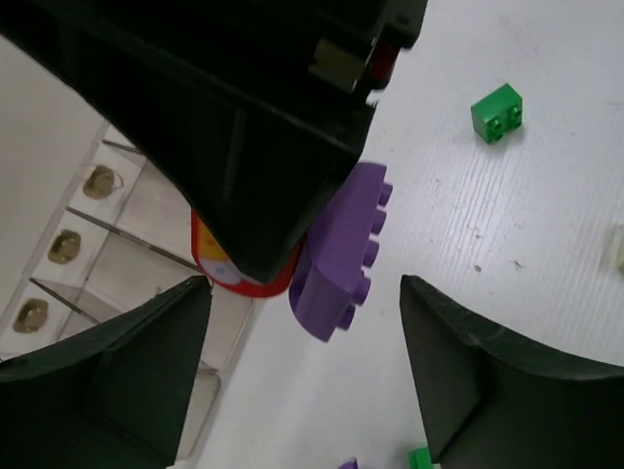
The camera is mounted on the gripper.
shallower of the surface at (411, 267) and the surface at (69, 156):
The surface at (411, 267)
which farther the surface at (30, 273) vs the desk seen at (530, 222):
The surface at (30, 273)
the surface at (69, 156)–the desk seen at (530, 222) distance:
0.51 m
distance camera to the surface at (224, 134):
0.10 m
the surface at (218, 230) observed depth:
0.13 m
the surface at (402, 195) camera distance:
0.35 m
